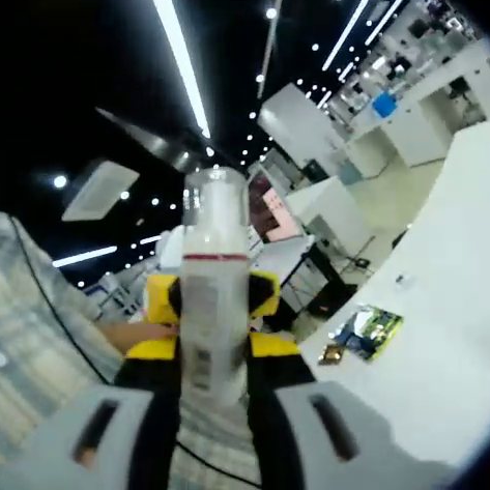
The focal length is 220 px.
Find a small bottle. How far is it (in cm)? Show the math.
Position in the image: (217, 266)
Edge pixels: (181, 286), (247, 287)
Apparent size = √((247 − 181)² + (287 − 286)²) = 66 px
Real size ≈ 2.9 cm
Depth = focal length × real size ÷ apparent size = 220 × 2.9 ÷ 66 = 9.7 cm
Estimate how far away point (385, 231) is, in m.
1.615
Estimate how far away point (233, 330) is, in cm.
9.0
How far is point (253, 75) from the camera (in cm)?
301.9
